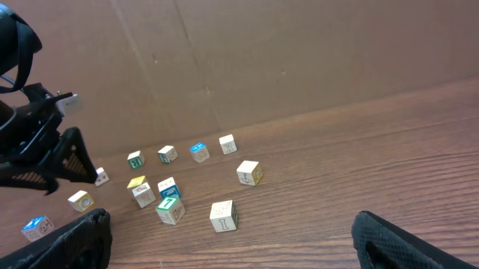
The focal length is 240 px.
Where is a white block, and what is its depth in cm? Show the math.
Position in the image: (223, 215)
Edge pixels: (221, 201), (226, 231)
Span in the image = √((226 − 221)² + (231 − 201)²) = 30 px
True span ≈ 4.0 cm
Distance = focal length × true span / span in the image = 240 × 4.0 / 30 = 32.0 cm
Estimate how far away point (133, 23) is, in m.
0.566
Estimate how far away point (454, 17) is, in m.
0.490
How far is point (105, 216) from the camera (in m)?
0.089
